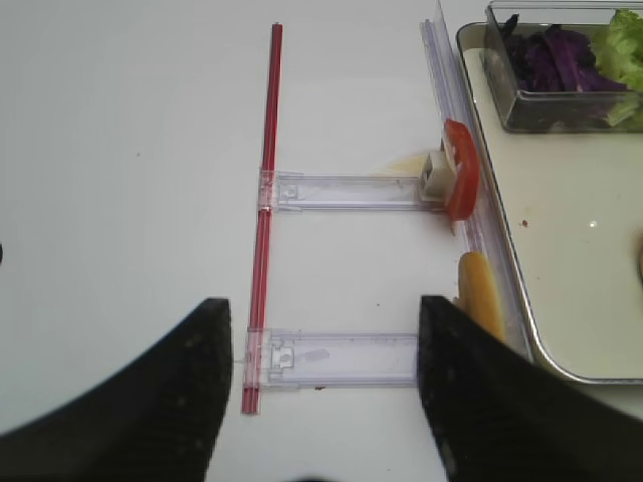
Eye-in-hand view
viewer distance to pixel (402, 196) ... 41.1 centimeters.
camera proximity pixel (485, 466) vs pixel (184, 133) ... Pixel (485, 466).
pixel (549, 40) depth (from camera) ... 47.2 centimeters.
